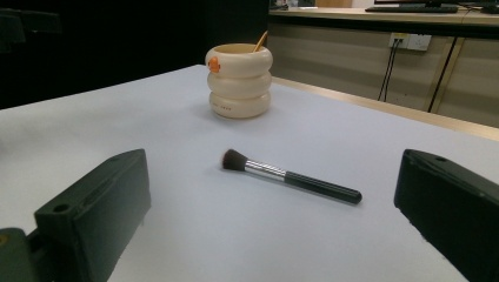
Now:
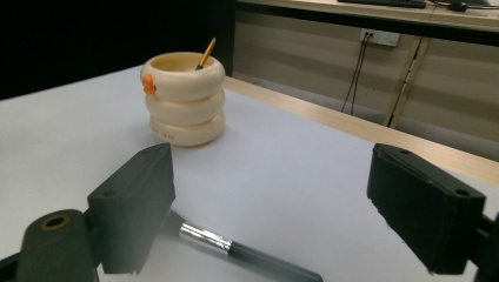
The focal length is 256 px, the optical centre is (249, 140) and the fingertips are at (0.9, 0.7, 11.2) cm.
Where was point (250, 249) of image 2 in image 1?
[301, 175]
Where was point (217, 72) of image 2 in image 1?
[266, 56]
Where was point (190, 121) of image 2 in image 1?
[244, 95]
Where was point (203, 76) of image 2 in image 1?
[256, 58]
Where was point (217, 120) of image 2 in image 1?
[264, 98]
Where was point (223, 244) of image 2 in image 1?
[280, 173]
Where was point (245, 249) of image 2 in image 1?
[297, 175]
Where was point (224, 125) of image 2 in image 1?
[269, 104]
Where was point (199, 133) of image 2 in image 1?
[251, 106]
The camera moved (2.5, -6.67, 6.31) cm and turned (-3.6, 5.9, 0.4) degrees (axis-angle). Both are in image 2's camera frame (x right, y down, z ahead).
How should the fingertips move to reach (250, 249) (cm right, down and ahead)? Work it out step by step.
Match in image 1: (301, 175)
Lens distortion: small
With the camera's turn undone = (301, 175) rotated by (3.6, -5.9, -0.4) degrees = (274, 158)
Parallax in y = 158 − 249 = -91 px
Pixels from centre = 158 − 140 = 18 px
Depth = (focal length × move down − pixels from centre × move ahead) ÷ parallax = (256 × (-6.67) − 18 × 6.31) ÷ (-91) = (-1707.52 − 113.58) ÷ (-91) = -1821.1 ÷ (-91) = 20.0 cm
Right of the camera = (x − centre x) × depth ÷ focal length = (250 − 249) × 20.0 ÷ 256 = 0.1 cm
Down from the camera = (y − centre y) × depth ÷ focal length = (249 − 140) × 20.0 ÷ 256 = 8.5 cm
Offset = (right, down, depth) − fingertips = (0.1, 8.5, 20.0) − (0.9, 0.7, 11.2) = (-0.8, 7.8, 8.8) cm
Would the fingertips close on that exact spot? no
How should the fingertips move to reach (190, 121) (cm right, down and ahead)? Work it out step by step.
Match in image 1: (244, 95)
Lens distortion: small
With the camera's turn undone = (244, 95) rotated by (3.6, -5.9, -0.4) degrees = (217, 78)
Parallax in y = 78 − 121 = -43 px
Pixels from centre = 78 − 140 = -62 px
Depth = (focal length × move down − pixels from centre × move ahead) ÷ parallax = (256 × (-6.67) − (-62) × 6.31) ÷ (-43) = (-1707.52 − (-391.22)) ÷ (-43) = -1316.3 ÷ (-43) = 30.6 cm
Right of the camera = (x − centre x) × depth ÷ focal length = (190 − 249) × 30.6 ÷ 256 = -7.1 cm
Down from the camera = (y − centre y) × depth ÷ focal length = (121 − 140) × 30.6 ÷ 256 = -2.3 cm
Offset = (right, down, depth) − fingertips = (-7.1, -2.3, 30.6) − (0.9, 0.7, 11.2) = (-8.0, -3.0, 19.4) cm
Would the fingertips close on that exact spot? no
